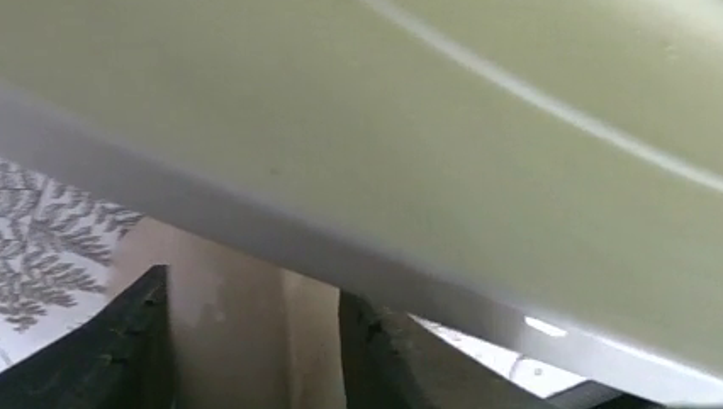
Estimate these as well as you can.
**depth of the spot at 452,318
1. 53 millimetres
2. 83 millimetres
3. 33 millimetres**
2

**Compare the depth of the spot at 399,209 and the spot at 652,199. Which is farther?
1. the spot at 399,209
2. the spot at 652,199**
2

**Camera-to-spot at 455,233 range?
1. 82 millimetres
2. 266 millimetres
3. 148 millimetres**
1

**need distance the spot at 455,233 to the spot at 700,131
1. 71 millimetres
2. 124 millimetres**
1

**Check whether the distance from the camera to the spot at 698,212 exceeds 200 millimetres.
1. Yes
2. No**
2

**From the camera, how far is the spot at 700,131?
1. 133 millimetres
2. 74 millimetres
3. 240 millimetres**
1

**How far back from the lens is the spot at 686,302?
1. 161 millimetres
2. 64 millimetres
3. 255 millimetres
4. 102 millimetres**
4

